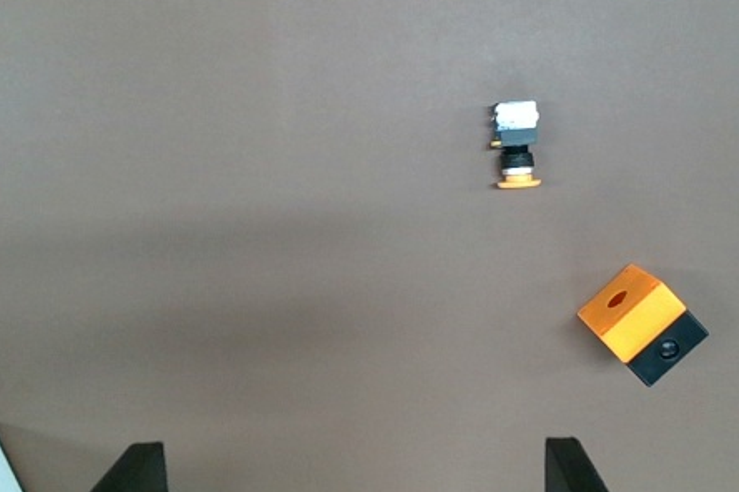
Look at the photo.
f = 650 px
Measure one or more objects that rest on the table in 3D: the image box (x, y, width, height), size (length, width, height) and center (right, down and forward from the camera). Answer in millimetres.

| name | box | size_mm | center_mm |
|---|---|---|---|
| orange and black block | [578, 264, 129, 122] | [74, 72, 74] | [240, 66, 574] |
| small toy figure | [491, 100, 50, 89] | [74, 40, 30] | [129, -90, 570] |

